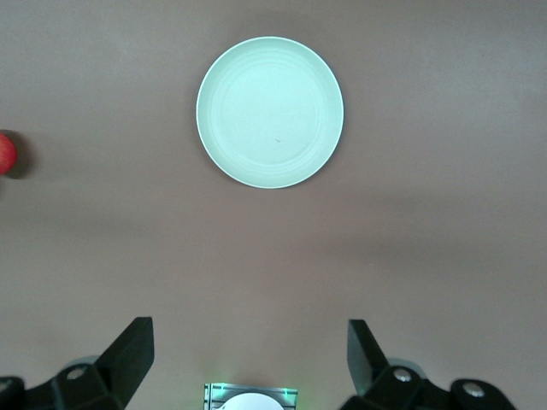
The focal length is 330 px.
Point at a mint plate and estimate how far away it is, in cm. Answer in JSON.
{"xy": [269, 112], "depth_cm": 52.4}
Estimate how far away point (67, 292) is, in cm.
61.9
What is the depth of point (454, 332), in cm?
63.8
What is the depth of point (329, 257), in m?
0.60
